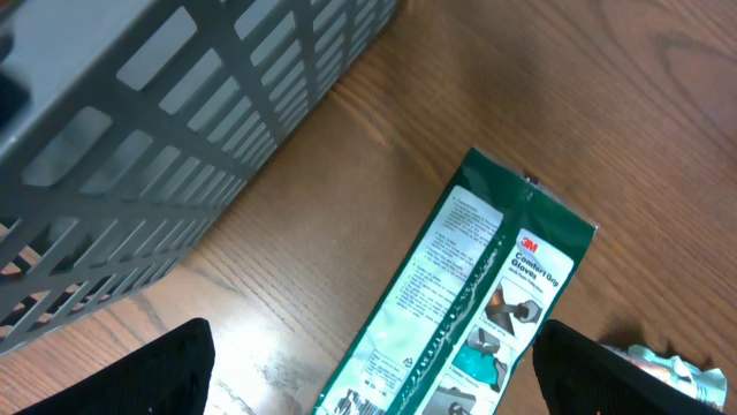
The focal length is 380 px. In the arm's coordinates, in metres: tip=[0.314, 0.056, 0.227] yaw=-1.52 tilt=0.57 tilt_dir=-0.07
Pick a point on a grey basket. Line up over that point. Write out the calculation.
Grey basket: at (144, 136)
Spot straight below the gripper: (348, 276)
Gap right in the image ≈ -0.074 m
Gap up in the image ≈ 0.060 m
Image right, in the arm's axes = (cos(yaw), sin(yaw)) = (cos(-1.52), sin(-1.52)) = (0.051, -0.999)
Image up, in the arm's axes = (-sin(yaw), cos(yaw)) = (0.999, 0.051)
Move = gap right × image right + gap up × image up = -0.074 × (0.051, -0.999) + 0.060 × (0.999, 0.051) = (0.056, 0.077) m
Target = tip + move = (0.314, 0.056) + (0.056, 0.077) = (0.370, 0.133) m
Length of the move = √(0.056² + 0.077²) = 0.095 m
Lined up to begin with (within 0.02 m)? 0.095 ≥ 0.02, so no
